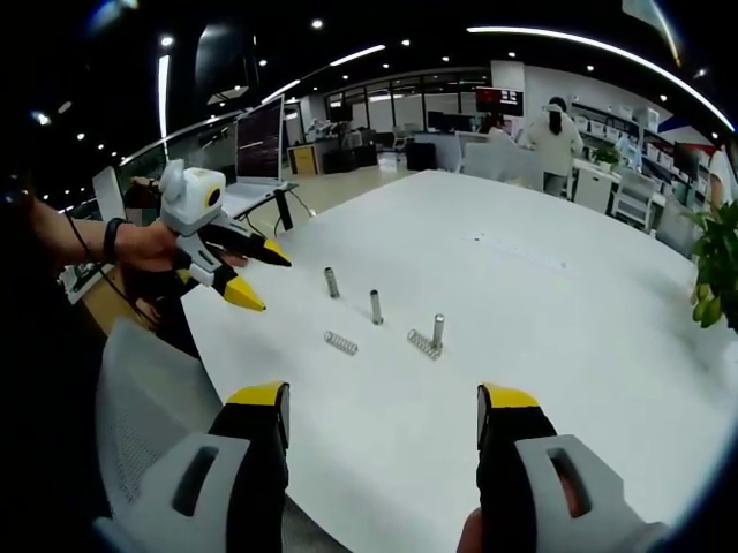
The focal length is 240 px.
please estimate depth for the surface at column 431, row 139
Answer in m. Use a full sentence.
The distance from the camera to the surface at column 431, row 139 is 4.049 metres.
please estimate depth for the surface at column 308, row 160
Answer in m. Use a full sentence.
The distance from the camera to the surface at column 308, row 160 is 4.583 metres.
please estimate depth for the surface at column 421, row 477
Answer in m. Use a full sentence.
The distance from the camera to the surface at column 421, row 477 is 0.184 metres.
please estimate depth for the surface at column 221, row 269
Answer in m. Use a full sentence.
The distance from the camera to the surface at column 221, row 269 is 0.224 metres.
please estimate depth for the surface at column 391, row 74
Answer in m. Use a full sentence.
The distance from the camera to the surface at column 391, row 74 is 4.198 metres.
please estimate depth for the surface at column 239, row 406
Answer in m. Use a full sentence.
The distance from the camera to the surface at column 239, row 406 is 0.076 metres.
